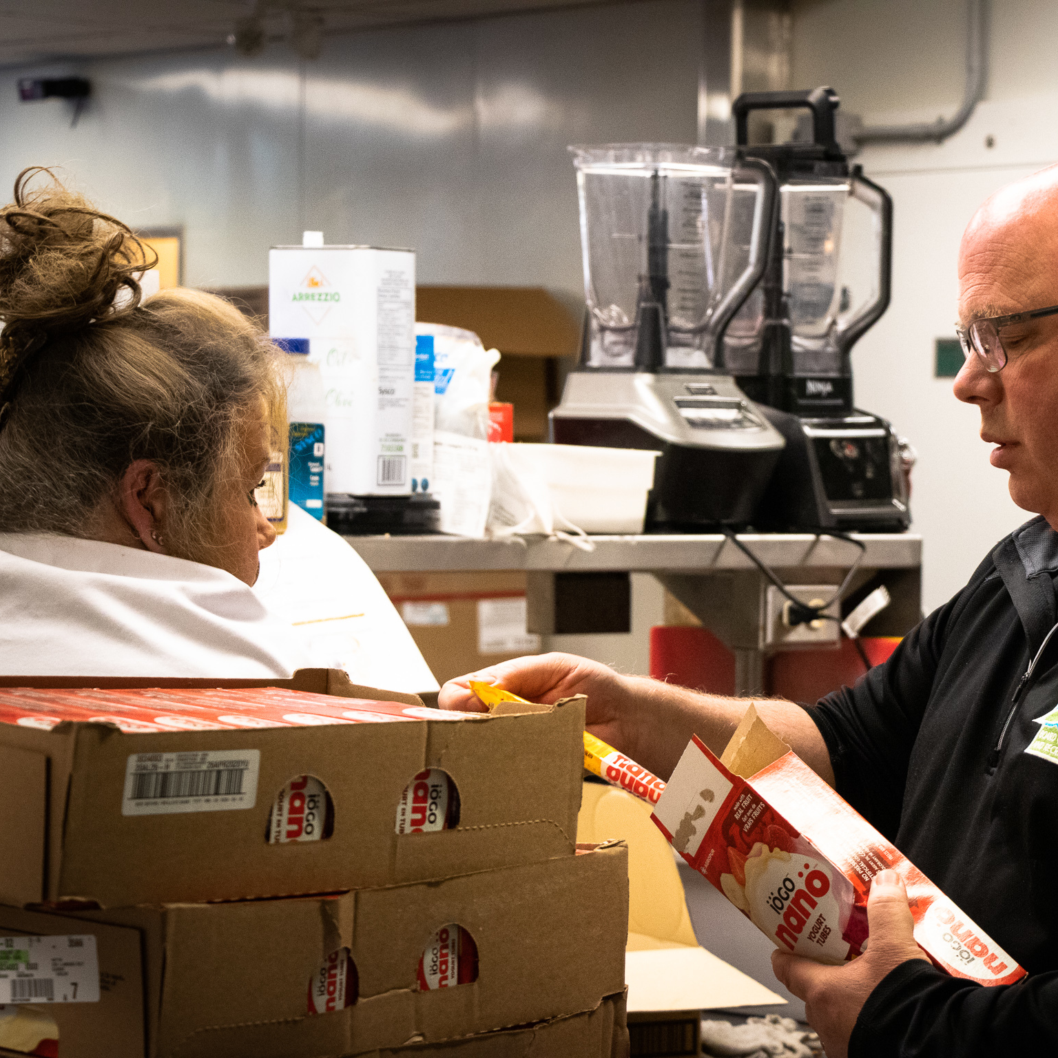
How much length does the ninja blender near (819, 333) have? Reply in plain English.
About 43 cm.
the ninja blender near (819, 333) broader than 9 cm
yes
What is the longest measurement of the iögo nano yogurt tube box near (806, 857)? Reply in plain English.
It measures roughly 23 cm.
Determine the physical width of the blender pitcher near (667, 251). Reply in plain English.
18 cm
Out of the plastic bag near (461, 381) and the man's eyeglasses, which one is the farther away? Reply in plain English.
It's the plastic bag.
